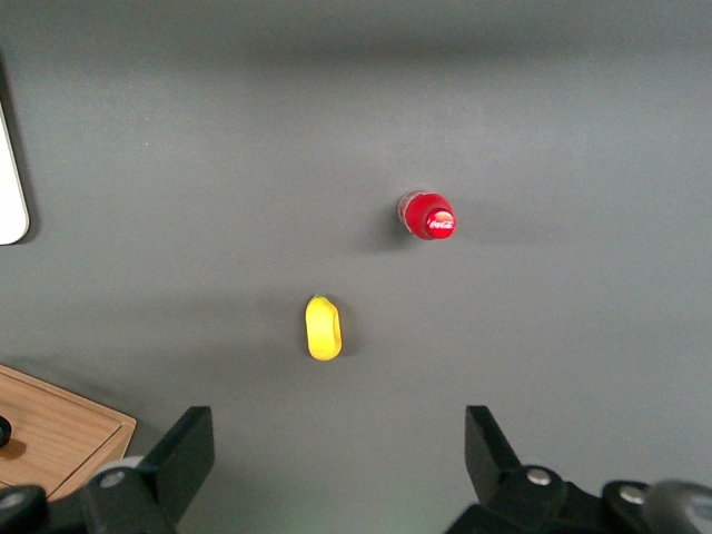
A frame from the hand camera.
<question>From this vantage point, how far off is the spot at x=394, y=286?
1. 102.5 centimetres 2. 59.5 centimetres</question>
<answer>2</answer>
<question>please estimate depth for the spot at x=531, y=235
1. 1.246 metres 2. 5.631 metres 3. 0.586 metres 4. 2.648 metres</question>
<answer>3</answer>
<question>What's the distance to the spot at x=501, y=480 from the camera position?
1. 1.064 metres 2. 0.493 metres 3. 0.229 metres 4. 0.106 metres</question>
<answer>4</answer>
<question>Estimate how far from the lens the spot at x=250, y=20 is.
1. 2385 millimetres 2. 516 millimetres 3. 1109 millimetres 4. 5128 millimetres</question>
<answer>2</answer>
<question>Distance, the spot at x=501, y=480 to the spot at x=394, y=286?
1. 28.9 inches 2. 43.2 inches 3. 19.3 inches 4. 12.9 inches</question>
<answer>3</answer>
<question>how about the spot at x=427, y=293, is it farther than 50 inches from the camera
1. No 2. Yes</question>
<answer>1</answer>
